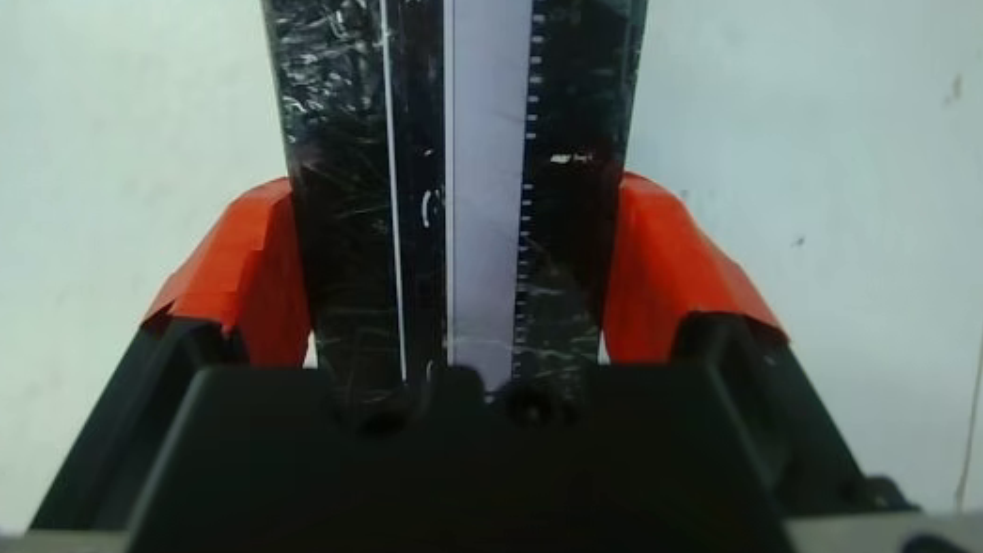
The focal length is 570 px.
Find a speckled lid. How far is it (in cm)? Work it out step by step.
Location: (455, 53)
Opposite edges: (277, 82), (632, 89)
Apparent span = √((632 - 277)² + (89 - 82)²) = 355 px
Actual span ≈ 6.1 cm
Distance from the camera = focal length · actual span / apparent span = 570 · 6.1 / 355 = 9.8 cm
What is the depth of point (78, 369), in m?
0.15
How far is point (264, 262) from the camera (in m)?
0.09
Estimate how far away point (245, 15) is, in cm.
16.2
